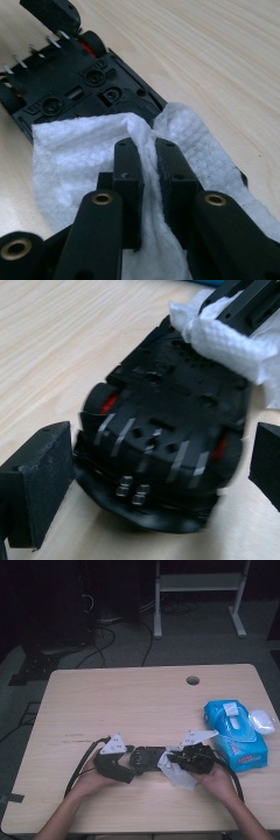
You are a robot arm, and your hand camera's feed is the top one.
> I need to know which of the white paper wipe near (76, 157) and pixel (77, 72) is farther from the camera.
pixel (77, 72)
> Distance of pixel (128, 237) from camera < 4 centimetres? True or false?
false
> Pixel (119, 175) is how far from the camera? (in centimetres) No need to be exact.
roughly 7 centimetres
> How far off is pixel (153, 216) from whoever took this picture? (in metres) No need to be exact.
roughly 0.08 metres
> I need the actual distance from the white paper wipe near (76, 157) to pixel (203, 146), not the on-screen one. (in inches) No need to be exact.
roughly 2 inches
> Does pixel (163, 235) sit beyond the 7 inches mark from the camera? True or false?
false
